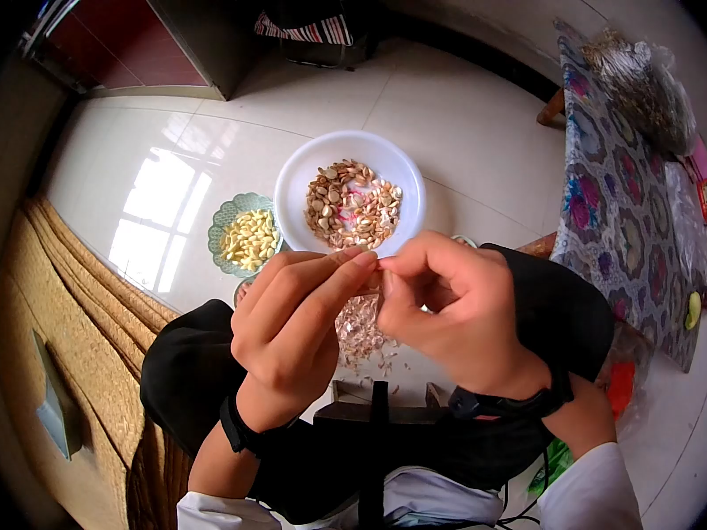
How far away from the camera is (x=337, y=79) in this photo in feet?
2.313

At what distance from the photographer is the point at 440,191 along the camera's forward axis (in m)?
0.682

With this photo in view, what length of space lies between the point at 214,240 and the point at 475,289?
668mm

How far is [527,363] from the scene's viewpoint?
0.403 ft

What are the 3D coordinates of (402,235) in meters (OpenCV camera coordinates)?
(0.109, -0.068, 0.604)

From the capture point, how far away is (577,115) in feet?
0.956

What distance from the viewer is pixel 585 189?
28.2cm

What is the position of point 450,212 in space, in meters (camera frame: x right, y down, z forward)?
(0.254, -0.137, 0.669)

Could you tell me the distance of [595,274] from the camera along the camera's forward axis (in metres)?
0.271

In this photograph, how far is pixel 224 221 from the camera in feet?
2.142

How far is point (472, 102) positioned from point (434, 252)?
84.3 centimetres

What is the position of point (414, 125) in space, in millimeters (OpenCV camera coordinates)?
(174, -409, 702)

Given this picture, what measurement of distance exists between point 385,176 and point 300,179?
21.0 cm

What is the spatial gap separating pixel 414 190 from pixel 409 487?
58.1 centimetres

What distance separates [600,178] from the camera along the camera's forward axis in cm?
28.4

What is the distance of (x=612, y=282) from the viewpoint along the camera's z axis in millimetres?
271

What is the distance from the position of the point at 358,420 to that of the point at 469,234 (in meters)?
0.515
